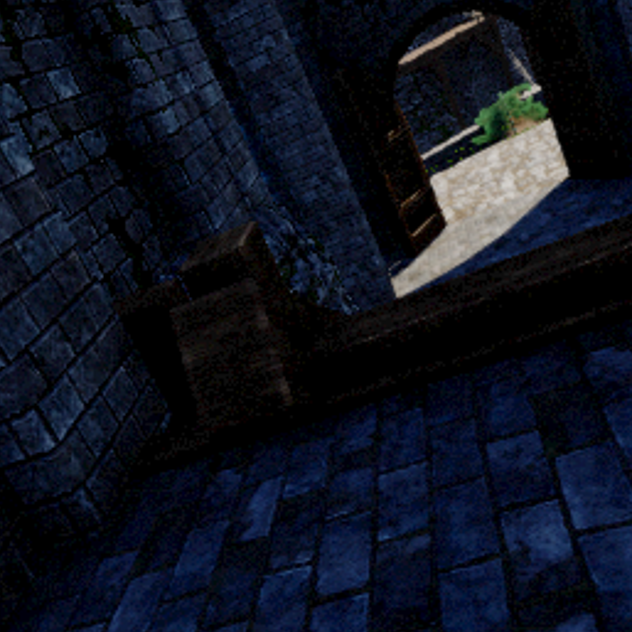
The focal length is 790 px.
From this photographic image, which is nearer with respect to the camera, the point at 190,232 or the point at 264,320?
the point at 264,320

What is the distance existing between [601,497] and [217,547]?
1.28 metres

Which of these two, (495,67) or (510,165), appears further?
(495,67)

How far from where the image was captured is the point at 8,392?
2884mm

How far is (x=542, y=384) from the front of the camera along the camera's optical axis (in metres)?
2.78

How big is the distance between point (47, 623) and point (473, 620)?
1.57 metres

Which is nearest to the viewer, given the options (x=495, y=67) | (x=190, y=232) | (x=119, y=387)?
(x=119, y=387)

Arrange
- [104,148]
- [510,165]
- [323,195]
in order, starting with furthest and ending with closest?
[510,165] > [323,195] > [104,148]

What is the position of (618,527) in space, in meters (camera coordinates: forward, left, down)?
(2.02, -0.76, 0.54)

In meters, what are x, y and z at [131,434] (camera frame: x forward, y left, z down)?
(3.54, 0.85, 0.54)

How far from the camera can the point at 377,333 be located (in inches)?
125

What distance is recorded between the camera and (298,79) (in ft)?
37.3

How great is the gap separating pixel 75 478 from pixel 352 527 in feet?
3.95

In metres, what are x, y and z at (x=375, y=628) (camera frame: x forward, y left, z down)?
(2.04, -0.15, 0.82)

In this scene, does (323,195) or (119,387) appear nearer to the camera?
(119,387)

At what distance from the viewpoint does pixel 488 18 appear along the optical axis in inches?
1381

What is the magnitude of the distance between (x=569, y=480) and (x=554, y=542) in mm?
251

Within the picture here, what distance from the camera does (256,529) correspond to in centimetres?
269

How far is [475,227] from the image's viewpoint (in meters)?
14.5

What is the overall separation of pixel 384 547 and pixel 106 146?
143 inches

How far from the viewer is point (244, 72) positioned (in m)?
11.4

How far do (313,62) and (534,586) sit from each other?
42.9 feet

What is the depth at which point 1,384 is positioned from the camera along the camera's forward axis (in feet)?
9.42
